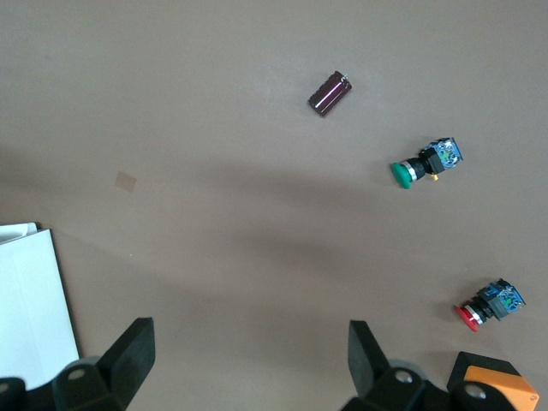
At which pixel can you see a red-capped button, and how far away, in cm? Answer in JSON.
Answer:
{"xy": [490, 305], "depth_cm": 44.6}

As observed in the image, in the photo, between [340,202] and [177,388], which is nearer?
[340,202]

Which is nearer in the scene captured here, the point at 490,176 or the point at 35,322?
the point at 490,176

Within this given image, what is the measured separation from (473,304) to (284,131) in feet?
1.179

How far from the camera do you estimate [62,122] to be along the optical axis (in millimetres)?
487

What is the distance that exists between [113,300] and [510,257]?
0.609 metres

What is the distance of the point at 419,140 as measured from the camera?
1.428 feet

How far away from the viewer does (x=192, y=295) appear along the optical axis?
0.527 m

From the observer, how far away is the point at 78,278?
0.545 m

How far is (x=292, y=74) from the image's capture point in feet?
1.426

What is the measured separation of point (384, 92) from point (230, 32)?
21.5 centimetres

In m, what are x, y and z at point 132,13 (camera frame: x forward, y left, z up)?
(0.441, 0.193, 0.260)

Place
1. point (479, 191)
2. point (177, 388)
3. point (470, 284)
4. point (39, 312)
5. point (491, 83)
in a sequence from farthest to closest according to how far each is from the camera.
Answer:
point (177, 388) → point (39, 312) → point (470, 284) → point (479, 191) → point (491, 83)

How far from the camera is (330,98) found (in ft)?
1.354

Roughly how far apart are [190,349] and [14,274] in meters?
0.282

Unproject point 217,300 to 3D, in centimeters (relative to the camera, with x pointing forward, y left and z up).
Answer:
(52.4, 9.4, -14.9)

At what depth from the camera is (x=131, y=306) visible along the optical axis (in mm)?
545

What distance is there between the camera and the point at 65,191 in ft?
1.679
